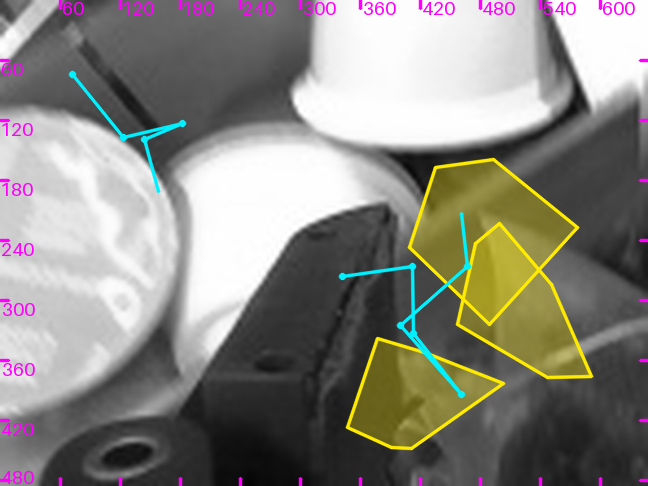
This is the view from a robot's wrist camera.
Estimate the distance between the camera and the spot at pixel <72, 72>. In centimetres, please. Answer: ~18.0 centimeters
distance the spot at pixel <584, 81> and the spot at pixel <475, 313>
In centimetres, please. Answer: ~4.2 centimeters
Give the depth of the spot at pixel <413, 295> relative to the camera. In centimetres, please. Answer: ~14.6 centimeters
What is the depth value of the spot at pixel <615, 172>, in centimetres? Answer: ~15.0 centimeters
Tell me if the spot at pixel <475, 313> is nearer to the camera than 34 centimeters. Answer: yes
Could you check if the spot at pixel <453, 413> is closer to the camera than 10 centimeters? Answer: no
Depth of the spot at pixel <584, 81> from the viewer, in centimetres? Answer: ~15.3 centimeters
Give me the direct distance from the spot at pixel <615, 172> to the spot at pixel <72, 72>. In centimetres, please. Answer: ~9.7 centimeters
